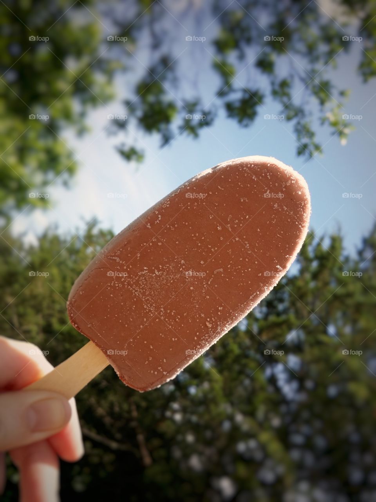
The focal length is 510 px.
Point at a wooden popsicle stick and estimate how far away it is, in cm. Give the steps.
Pixel: (73, 372)
Edge pixels: (23, 389), (103, 354)
Size in the image = √((103 − 23)² + (389 − 354)²) = 87 px
Physical size ≈ 2.9 cm
Distance = focal length × physical size ÷ size in the image = 510 × 2.9 ÷ 87 = 17.0 cm
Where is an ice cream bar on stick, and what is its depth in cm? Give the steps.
Pixel: (184, 272)
Edge pixels: (46, 389), (298, 174)
Size in the image = √((298 − 46)² + (389 − 174)²) = 331 px
Physical size ≈ 10.9 cm
Distance = focal length × physical size ÷ size in the image = 510 × 10.9 ÷ 331 = 16.8 cm
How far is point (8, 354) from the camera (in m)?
0.19
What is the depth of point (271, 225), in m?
0.17
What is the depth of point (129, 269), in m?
0.17
